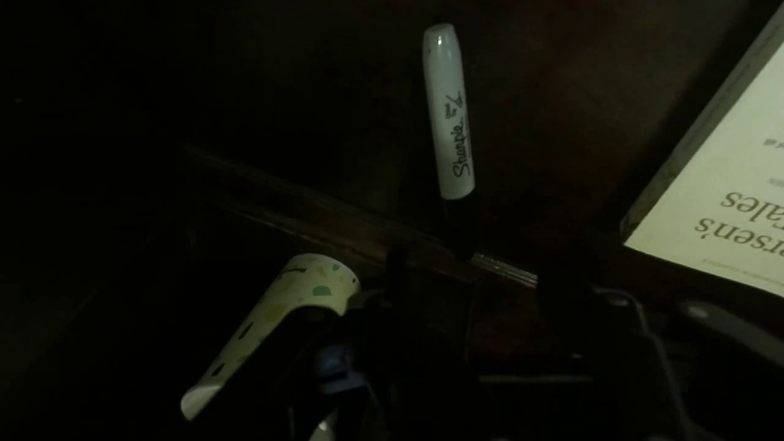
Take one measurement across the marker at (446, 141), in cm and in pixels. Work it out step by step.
True size ≈ 1.8 cm
Edges: (434, 143), (469, 139)
Apparent size = √((469 - 434)² + (143 - 139)²) = 35 px
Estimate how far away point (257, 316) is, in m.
0.26
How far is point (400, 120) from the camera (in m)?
0.24
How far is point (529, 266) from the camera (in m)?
0.29
